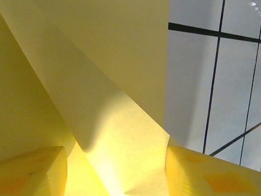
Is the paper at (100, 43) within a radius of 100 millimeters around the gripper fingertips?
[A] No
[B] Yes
B
